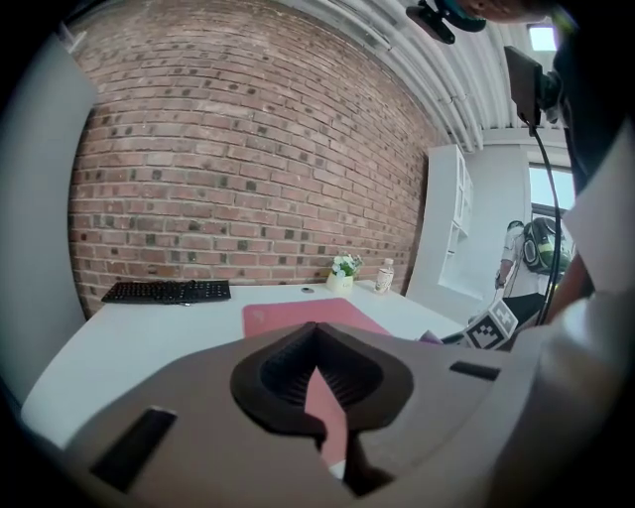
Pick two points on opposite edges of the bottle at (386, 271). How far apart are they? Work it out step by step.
Real span ~ 17.1 cm
Edges: (380, 293), (390, 259)
Apparent span = sqrt((390 - 380)**2 + (293 - 259)**2) = 35 px
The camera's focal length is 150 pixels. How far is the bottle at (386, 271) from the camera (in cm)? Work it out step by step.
Depth = focal length * real span / apparent span = 150 * 17.1 / 35 = 73.3 cm
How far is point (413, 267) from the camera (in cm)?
133.0
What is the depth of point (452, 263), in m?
1.064
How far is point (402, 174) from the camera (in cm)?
95.6
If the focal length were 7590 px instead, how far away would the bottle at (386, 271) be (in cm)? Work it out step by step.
Depth = focal length * real span / apparent span = 7590 * 17.1 / 35 = 3708.3 cm
